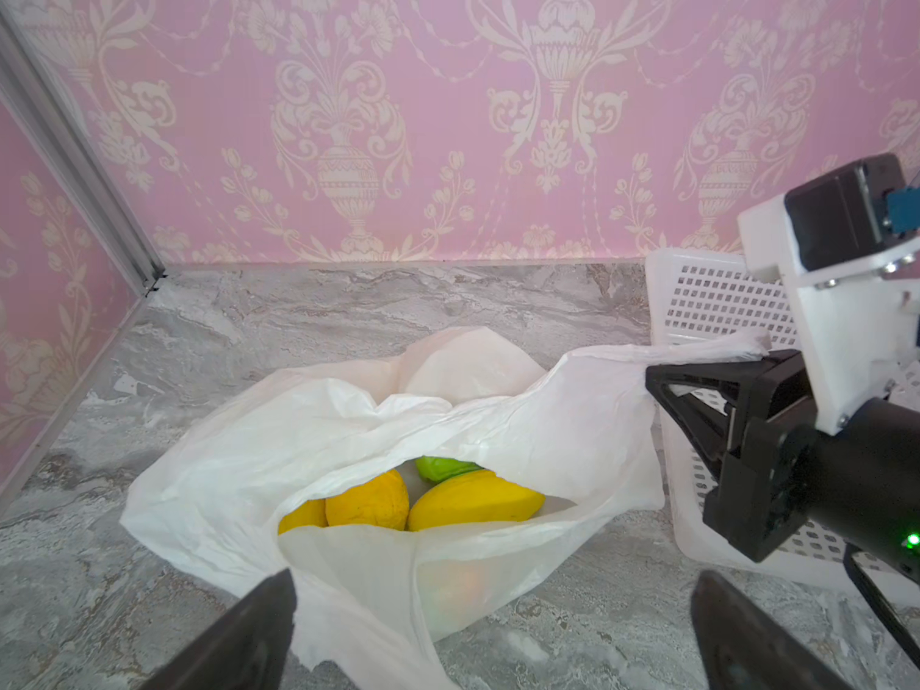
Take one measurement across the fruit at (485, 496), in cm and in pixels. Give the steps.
True size: about 10.0 cm
Opposite edges: (416, 503), (536, 492)
Size in pixels = sqrt((536 - 416)^2 + (503 - 492)^2) = 121 px
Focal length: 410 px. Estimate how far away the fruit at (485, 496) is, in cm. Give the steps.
Distance from the camera = focal length * true size / size in pixels = 410 * 10.0 / 121 = 33.9 cm
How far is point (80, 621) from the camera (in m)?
0.319
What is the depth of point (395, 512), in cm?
33.2
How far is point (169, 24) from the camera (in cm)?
44.5
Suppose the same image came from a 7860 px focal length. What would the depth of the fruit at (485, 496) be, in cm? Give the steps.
Distance from the camera = focal length * true size / size in pixels = 7860 * 10.0 / 121 = 649.6 cm
